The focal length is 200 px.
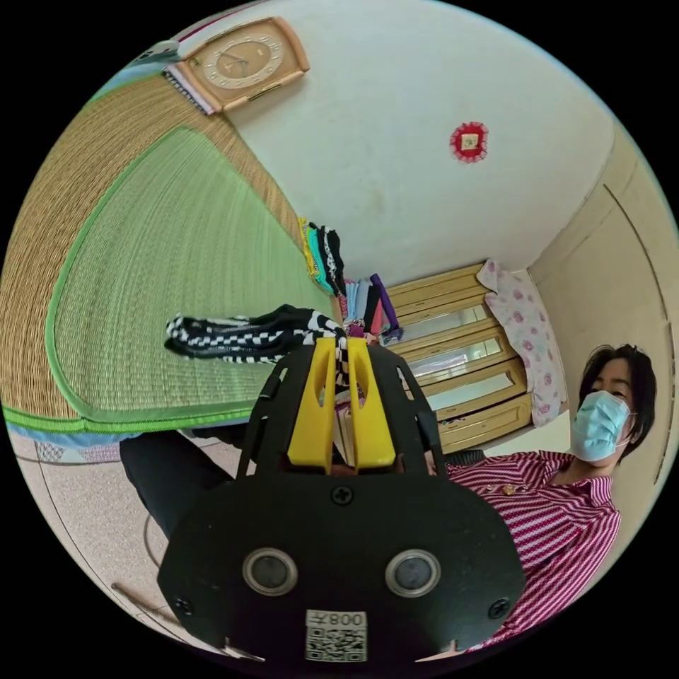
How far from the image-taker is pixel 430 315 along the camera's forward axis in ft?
7.00

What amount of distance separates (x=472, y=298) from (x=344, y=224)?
1719 millimetres

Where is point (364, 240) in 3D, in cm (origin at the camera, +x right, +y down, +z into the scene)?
(18.0, -87.4, 151.3)

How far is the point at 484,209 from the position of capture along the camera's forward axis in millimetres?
1240

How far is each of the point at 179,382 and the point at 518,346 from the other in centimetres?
261.5

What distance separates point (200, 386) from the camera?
31.1 cm

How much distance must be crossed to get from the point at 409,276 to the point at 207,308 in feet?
7.50

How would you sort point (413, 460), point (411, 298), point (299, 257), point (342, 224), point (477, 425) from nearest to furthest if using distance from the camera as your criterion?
point (413, 460) < point (299, 257) < point (342, 224) < point (477, 425) < point (411, 298)

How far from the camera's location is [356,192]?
104.8 cm

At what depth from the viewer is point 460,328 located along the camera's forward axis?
2044 mm

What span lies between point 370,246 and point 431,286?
40.26 inches

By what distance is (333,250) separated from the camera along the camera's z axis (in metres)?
1.12

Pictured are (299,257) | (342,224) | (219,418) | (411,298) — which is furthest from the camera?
(411,298)

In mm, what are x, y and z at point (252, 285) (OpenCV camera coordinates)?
(-281, -187, 561)

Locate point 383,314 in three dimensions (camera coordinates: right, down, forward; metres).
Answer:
(0.397, -0.308, 1.896)

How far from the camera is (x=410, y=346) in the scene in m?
2.14

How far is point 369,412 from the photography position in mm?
78

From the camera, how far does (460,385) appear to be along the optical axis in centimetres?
192.2

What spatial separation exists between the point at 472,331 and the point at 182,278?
2.47 m

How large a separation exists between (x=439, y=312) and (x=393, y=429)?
2.35 m

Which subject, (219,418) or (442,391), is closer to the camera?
(219,418)

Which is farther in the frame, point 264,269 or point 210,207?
point 264,269

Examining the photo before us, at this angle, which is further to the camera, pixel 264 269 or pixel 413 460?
pixel 264 269
